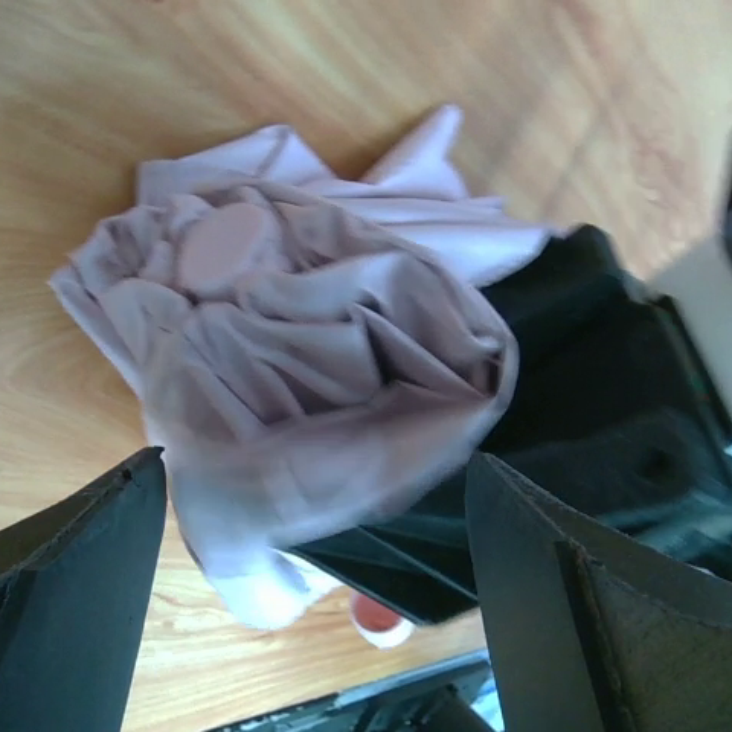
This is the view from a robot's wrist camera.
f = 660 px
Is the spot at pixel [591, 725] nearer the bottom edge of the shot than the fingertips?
Yes.
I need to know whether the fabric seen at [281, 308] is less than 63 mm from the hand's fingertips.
Yes.
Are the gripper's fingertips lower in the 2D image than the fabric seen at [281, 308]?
Yes.
